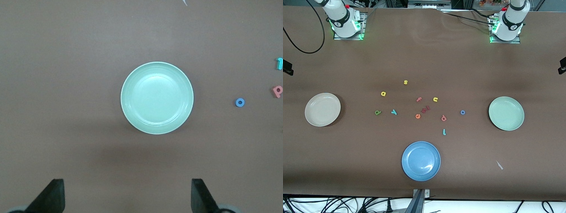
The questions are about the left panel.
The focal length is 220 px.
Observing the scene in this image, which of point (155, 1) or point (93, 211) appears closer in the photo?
point (155, 1)

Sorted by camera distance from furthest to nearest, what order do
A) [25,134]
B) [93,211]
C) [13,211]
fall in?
[93,211], [25,134], [13,211]

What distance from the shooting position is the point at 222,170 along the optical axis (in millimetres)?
643

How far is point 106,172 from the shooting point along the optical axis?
0.64 metres

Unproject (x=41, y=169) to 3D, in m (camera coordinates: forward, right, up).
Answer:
(0.631, -0.292, -0.184)

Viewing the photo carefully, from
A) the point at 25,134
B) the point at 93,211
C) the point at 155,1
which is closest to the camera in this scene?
the point at 155,1

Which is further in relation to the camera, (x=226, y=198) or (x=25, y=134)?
(x=226, y=198)

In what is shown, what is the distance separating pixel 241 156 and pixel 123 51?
46.3cm

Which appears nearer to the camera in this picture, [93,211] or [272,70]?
[272,70]

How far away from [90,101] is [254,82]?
46.7 centimetres

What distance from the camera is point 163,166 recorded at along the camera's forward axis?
0.64 metres

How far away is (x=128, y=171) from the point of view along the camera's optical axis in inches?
25.06

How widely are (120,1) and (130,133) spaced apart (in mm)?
363

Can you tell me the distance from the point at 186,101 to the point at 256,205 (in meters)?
0.40

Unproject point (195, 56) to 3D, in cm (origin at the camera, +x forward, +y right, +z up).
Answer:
(59.2, 15.0, 13.8)

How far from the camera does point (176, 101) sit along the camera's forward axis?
0.60 m

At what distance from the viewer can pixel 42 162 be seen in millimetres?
628

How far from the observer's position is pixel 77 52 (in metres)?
0.58

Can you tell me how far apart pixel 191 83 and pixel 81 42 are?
0.32 m

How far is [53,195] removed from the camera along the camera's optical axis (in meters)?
0.13

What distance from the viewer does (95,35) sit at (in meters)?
0.58

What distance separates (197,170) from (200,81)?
263 mm

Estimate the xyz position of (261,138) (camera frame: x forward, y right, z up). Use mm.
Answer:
(631, 353, -95)
